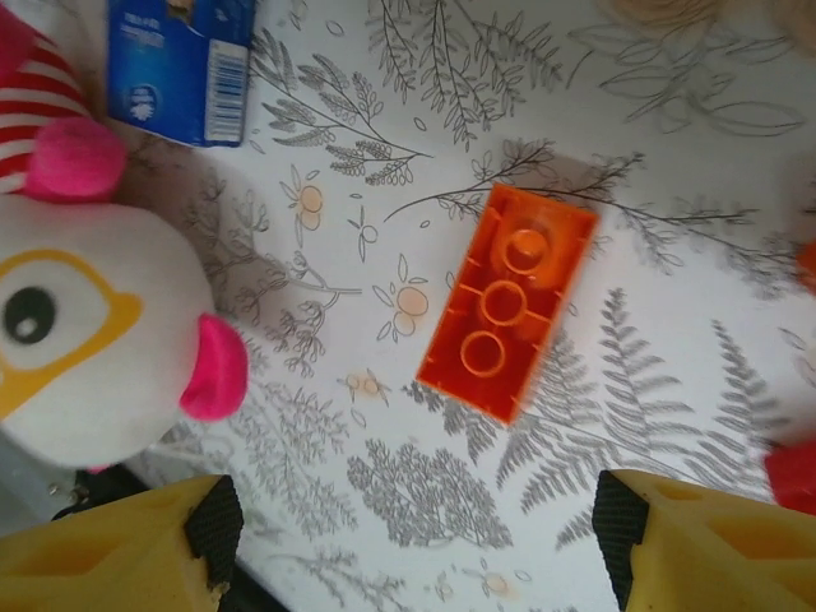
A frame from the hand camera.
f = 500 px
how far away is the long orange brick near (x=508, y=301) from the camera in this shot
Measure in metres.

About 0.145 metres from the camera.

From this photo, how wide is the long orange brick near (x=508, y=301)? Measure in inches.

1.2 inches or so.

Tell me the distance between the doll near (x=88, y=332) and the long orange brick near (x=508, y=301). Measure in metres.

Straight line: 0.145 metres.

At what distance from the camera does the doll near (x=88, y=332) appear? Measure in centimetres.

About 17.3 centimetres from the camera.

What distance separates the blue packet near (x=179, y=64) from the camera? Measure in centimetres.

About 17.7 centimetres.

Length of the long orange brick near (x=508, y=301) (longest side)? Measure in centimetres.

Roughly 6.3 centimetres at its longest.

